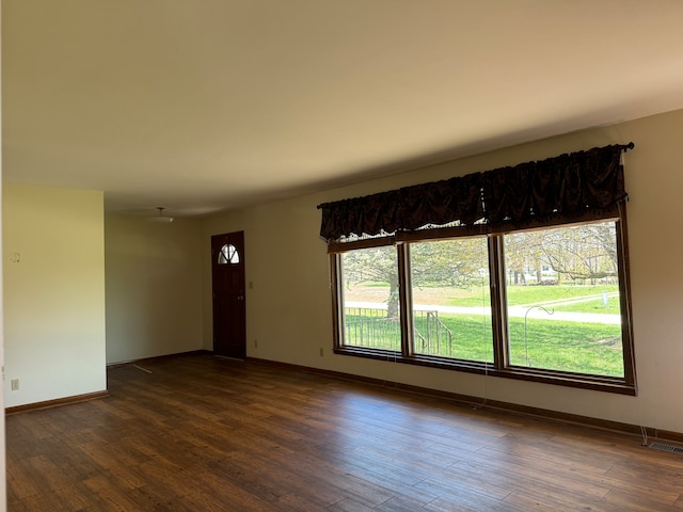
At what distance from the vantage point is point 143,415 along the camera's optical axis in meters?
4.49

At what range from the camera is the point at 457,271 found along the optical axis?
15.4ft

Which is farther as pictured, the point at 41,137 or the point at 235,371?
the point at 235,371

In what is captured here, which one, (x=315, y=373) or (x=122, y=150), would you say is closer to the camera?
(x=122, y=150)

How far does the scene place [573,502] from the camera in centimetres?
255

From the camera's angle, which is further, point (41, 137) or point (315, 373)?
point (315, 373)

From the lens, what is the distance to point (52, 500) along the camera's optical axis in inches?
110

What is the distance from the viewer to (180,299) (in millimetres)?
8070

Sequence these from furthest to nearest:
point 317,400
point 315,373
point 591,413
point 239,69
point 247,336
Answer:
1. point 247,336
2. point 315,373
3. point 317,400
4. point 591,413
5. point 239,69

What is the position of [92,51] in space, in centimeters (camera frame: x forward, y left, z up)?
(219, 121, 99)

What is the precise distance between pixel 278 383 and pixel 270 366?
113 cm

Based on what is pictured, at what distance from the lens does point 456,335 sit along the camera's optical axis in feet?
15.5

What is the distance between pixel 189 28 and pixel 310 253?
430 cm

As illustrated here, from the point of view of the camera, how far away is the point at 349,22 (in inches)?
79.7

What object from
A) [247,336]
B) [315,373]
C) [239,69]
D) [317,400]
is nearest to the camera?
[239,69]

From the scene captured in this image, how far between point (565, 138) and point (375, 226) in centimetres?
217

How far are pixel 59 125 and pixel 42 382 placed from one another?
3.19 m

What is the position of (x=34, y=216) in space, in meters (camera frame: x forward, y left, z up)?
(4.97, 3.38, 0.44)

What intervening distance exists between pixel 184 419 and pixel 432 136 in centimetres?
346

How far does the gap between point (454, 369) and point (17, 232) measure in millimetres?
4855

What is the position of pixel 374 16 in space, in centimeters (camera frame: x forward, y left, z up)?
(198, -14, 105)

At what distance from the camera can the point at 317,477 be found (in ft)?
9.79

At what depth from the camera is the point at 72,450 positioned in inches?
142
